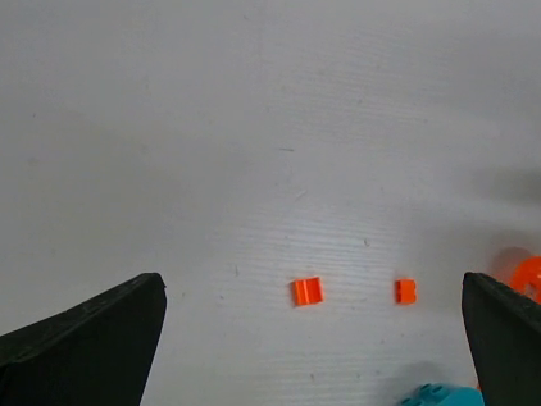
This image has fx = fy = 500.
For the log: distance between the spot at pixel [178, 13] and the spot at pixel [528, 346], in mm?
Approximately 320 millimetres.

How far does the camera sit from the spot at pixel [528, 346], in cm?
I'd estimate 9.4 centimetres.

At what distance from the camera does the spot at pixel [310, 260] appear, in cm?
That's 32.1 centimetres.

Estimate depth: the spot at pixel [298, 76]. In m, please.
Roughly 0.354 metres.

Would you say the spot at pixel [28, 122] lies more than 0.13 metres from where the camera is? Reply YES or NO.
YES.

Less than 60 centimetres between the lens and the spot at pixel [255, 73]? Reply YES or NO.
YES.

